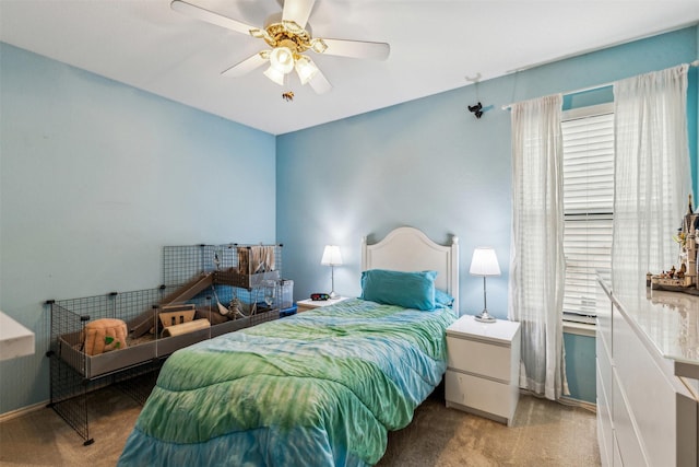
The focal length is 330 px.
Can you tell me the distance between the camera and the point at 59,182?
2.66 meters

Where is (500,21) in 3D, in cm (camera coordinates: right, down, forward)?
(99, -139, 213)

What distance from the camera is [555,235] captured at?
8.36 ft

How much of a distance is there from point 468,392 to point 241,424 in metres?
1.73

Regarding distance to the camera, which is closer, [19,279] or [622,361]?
[622,361]

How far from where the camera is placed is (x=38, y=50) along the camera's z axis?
2.51 metres

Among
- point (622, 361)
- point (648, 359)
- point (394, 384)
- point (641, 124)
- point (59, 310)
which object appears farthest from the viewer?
point (59, 310)

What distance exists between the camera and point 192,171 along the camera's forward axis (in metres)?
3.57

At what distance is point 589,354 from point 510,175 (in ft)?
5.07

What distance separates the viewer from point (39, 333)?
2562 millimetres

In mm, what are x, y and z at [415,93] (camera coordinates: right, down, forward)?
(654, -1384, 3225)

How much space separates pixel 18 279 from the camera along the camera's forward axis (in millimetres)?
2445

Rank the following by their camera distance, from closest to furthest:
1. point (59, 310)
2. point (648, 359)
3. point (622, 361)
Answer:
point (648, 359) < point (622, 361) < point (59, 310)

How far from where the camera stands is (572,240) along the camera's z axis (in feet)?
8.57

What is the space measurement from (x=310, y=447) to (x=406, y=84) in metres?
2.91

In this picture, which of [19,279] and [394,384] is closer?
[394,384]

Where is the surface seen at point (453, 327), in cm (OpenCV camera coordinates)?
(82, 73, 255)

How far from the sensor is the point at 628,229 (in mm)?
2244

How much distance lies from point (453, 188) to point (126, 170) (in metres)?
3.11

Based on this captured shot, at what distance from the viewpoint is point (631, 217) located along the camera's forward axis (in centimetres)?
224

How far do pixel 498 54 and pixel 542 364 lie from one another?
2.47 meters

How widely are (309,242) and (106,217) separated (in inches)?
84.8
